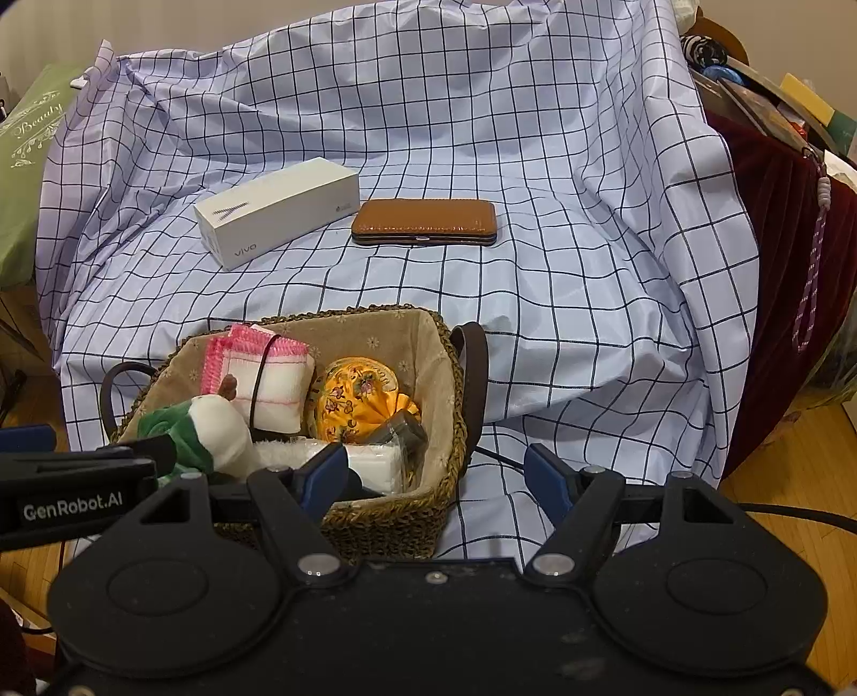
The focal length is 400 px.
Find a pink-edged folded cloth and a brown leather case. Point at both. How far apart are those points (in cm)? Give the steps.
Pink-edged folded cloth: at (268, 375), depth ≈ 26.7 cm
Brown leather case: at (426, 221), depth ≈ 40.0 cm
Difference across the image ≈ 18.6 cm
Depth difference = 40.0 - 26.7 = 13.3 cm
Distance = √(difference across the image² + depth difference²) = √(18.6² + 13.3²) = 22.9 cm
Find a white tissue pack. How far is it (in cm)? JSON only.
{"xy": [375, 460], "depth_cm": 23.3}
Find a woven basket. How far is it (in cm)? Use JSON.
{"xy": [449, 375], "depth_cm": 24.5}
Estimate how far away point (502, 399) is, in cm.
32.2
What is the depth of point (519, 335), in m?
0.32
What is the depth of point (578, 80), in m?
0.47
